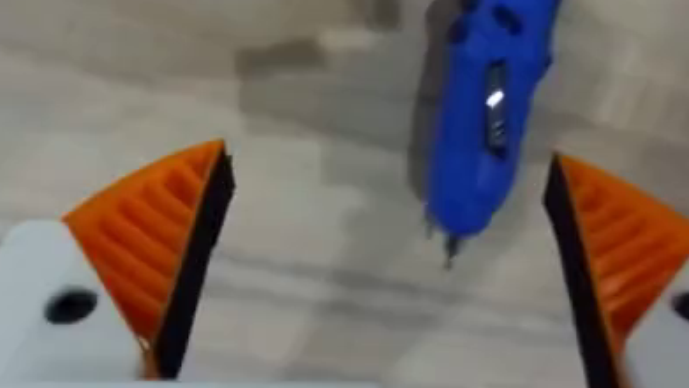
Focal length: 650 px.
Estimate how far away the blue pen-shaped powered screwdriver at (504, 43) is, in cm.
31.9
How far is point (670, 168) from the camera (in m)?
0.388
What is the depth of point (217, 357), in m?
0.383
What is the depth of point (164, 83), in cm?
33.4
